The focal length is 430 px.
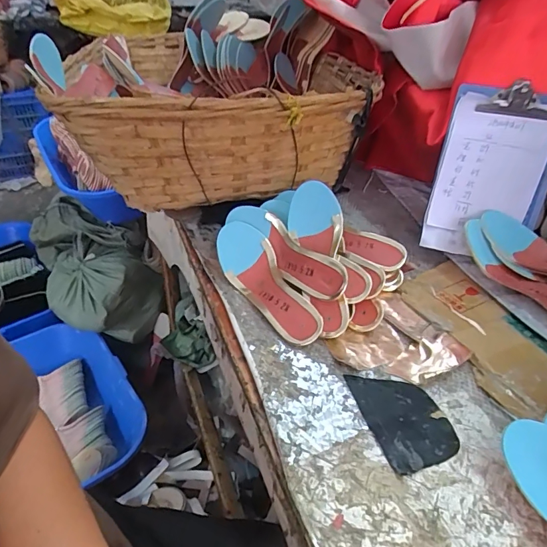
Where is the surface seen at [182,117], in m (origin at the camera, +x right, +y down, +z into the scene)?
(-0.111, -0.189, 0.524)

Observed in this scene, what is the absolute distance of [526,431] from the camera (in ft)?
1.231

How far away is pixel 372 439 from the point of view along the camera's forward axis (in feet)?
1.324

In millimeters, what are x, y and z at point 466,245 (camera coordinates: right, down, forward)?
(269, -39, 601)

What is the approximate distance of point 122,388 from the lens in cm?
112.9

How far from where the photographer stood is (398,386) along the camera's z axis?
456 millimetres

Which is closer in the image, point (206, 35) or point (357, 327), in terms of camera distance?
point (357, 327)

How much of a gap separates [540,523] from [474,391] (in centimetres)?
13.1

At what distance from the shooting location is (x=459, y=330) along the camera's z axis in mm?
513

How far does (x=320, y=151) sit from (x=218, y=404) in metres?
0.782

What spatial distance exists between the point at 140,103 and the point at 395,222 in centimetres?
43.2

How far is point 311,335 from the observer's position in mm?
492

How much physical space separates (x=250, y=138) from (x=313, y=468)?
1.311ft

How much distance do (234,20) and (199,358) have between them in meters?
0.841

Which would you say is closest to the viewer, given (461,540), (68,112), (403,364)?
(461,540)

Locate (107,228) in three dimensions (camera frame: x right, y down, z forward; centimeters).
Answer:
(-50.4, -13.7, 129.7)

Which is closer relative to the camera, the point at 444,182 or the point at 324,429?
the point at 324,429

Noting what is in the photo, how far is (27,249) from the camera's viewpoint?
173.0cm

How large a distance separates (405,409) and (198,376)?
82.2cm

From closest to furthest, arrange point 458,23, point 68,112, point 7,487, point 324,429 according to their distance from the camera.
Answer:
point 7,487
point 324,429
point 68,112
point 458,23

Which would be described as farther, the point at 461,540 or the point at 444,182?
the point at 444,182

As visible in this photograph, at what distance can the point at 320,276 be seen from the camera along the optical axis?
51.3cm

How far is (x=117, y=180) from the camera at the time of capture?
0.616 m
